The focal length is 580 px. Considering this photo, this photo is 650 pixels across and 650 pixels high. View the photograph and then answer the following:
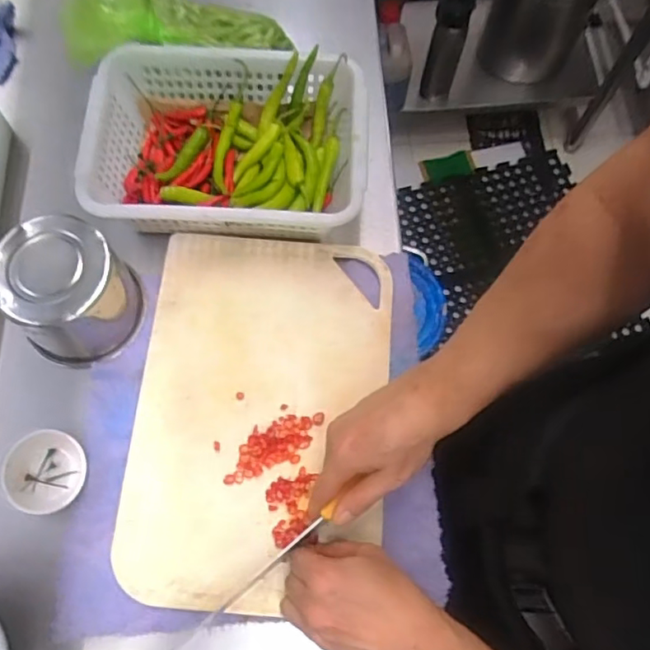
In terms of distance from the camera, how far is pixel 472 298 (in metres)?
1.497

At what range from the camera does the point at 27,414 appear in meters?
0.521

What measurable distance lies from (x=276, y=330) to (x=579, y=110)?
132.5cm

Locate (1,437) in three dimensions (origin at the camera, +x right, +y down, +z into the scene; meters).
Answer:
(-0.299, 0.104, 0.511)

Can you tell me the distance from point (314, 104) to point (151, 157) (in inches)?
7.02

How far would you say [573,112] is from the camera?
5.078ft

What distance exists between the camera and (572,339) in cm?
39.2

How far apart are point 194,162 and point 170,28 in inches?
5.50

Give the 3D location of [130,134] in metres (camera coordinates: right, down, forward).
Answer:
(-0.203, -0.196, 0.606)

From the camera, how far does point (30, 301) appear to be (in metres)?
0.470

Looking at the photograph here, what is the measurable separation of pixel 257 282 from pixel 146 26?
11.13 inches

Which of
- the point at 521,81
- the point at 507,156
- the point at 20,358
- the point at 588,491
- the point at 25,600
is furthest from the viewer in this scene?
the point at 507,156

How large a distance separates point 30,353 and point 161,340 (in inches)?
4.80

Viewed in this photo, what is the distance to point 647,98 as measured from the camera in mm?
1550

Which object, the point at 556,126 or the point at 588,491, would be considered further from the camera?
the point at 556,126

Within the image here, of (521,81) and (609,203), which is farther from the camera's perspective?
(521,81)

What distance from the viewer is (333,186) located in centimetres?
59.8

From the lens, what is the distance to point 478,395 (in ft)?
1.385

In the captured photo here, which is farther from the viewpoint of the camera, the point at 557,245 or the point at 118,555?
the point at 118,555

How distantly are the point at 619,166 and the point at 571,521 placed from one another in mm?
205

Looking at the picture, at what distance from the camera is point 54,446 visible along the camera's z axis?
50.2 cm

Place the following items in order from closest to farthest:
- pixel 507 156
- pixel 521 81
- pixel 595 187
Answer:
pixel 595 187 < pixel 521 81 < pixel 507 156

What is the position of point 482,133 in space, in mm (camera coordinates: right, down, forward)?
(433, -524, 1677)
